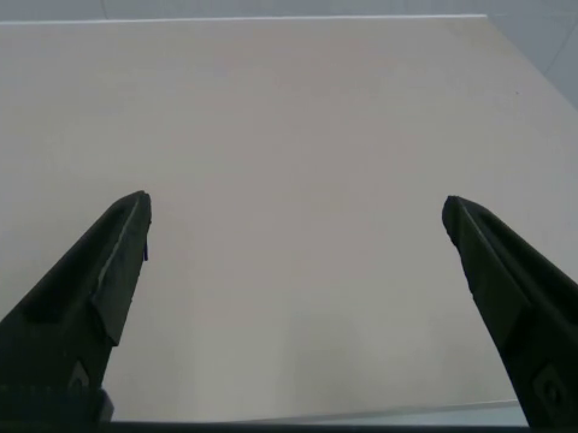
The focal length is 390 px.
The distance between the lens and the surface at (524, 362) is 3.4 inches.
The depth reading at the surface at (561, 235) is 14.9 inches.
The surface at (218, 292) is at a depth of 12.5 inches.
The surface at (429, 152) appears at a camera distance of 17.3 inches.
